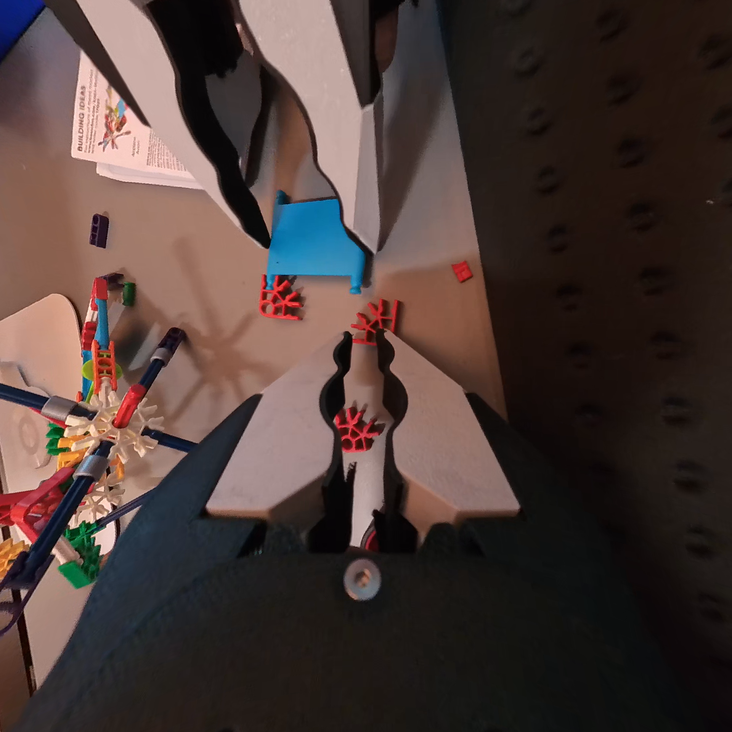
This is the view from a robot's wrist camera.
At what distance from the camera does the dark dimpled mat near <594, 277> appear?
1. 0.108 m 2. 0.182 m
1. 0.108 m
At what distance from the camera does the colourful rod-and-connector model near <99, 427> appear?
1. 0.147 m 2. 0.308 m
1. 0.147 m
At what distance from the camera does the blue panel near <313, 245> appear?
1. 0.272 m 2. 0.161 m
2. 0.161 m
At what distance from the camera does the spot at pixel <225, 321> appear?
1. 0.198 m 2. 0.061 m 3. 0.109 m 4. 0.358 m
1. 0.198 m
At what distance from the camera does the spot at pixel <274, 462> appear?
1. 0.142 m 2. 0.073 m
2. 0.073 m
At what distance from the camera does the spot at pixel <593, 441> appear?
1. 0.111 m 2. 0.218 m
1. 0.111 m
